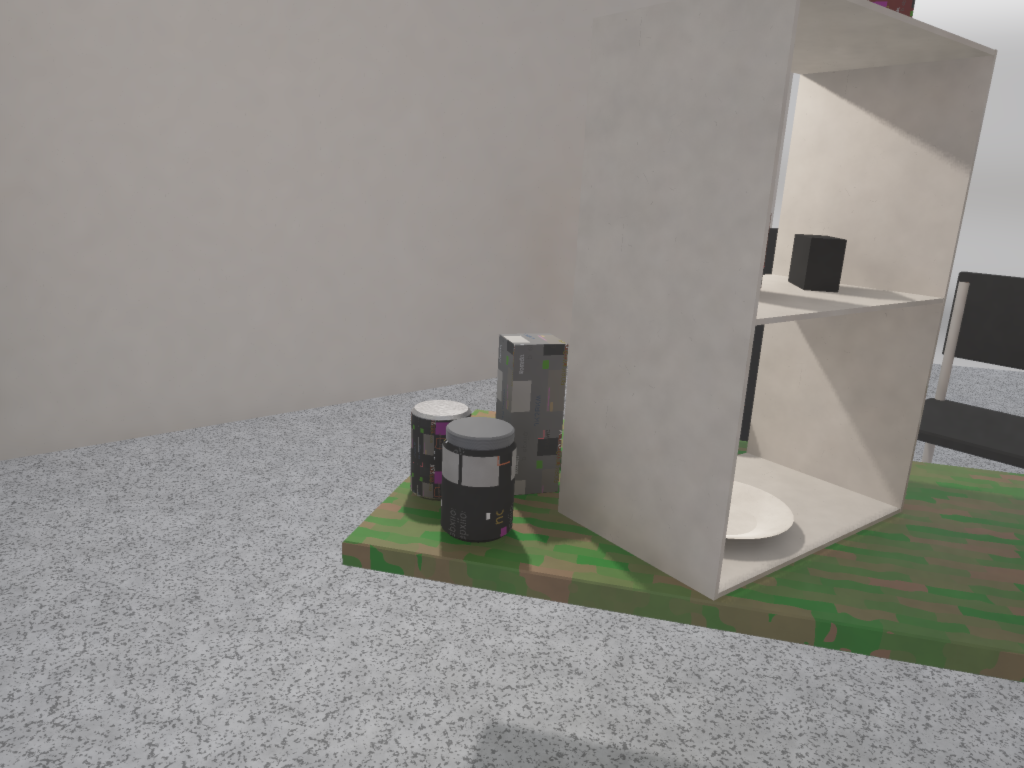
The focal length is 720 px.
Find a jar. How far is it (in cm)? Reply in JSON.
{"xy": [478, 479], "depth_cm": 76.5}
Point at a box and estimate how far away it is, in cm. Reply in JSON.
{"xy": [533, 405], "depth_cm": 89.1}
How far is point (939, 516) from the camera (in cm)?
91.9
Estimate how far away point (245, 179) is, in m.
2.89
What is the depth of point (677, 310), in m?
0.69
